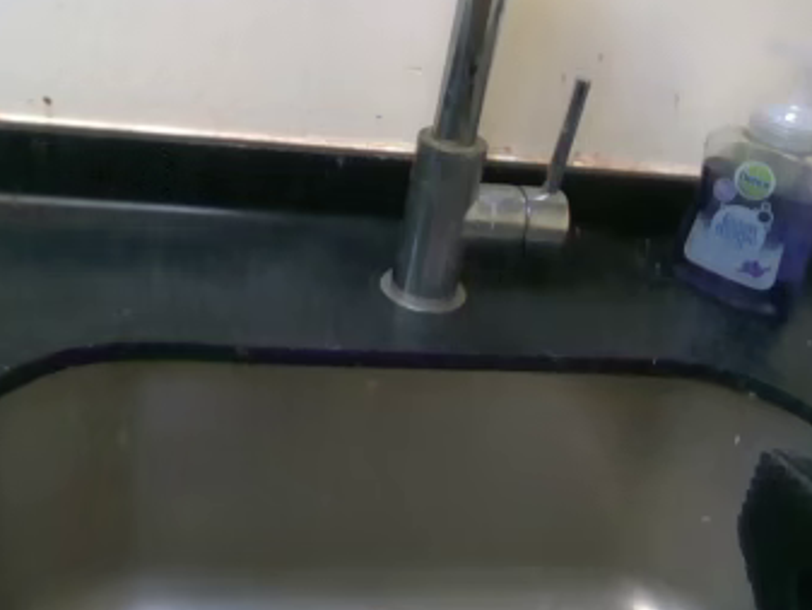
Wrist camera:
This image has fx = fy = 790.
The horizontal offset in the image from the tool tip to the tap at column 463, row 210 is 4.7 centimeters to the right.
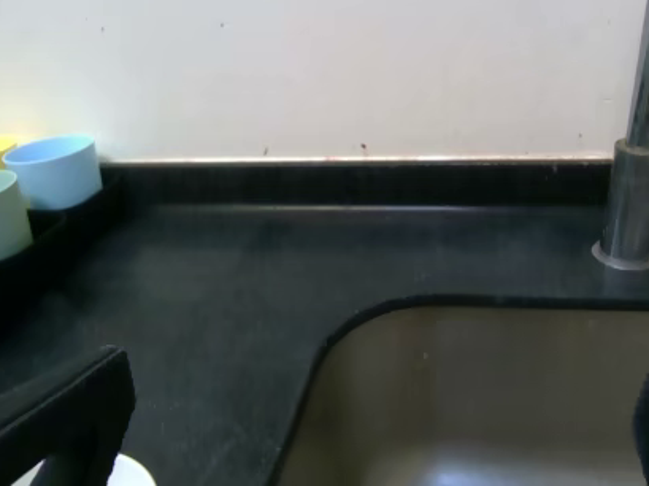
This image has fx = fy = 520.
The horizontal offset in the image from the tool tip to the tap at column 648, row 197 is 18.2 centimeters to the right.
